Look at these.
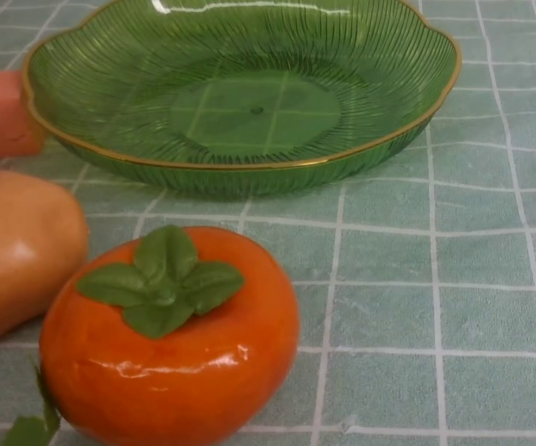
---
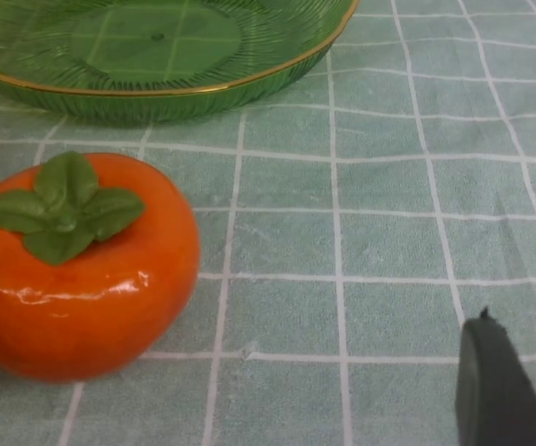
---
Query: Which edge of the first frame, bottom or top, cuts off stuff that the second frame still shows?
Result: bottom
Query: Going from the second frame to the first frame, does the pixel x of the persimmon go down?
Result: no
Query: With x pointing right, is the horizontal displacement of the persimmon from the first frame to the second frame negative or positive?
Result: negative
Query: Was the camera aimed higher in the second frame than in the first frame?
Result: no
